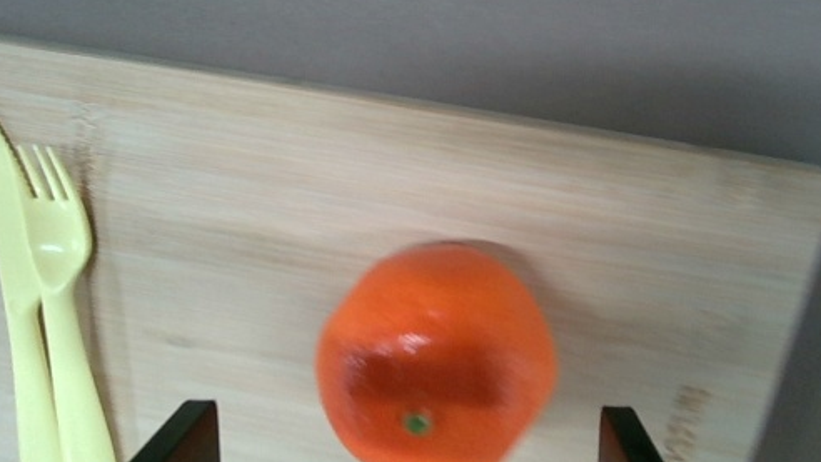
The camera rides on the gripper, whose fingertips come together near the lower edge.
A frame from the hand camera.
How far do you have to raise or lower the gripper, in its own frame, to point straight at the small orange at (436, 361)?
Answer:
Up 1.4 centimeters.
For the wooden cutting board at (242, 197), what's the left/right correction for the gripper?
Answer:
Left 6.5 centimeters.
How far left or right of the fingertips is the small orange at (436, 361)?
Answer:
Right 0.6 centimeters.
how much further does the gripper need to advance to be level with the wooden cutting board at (242, 197)
Answer:
Roughly 7.5 centimeters.
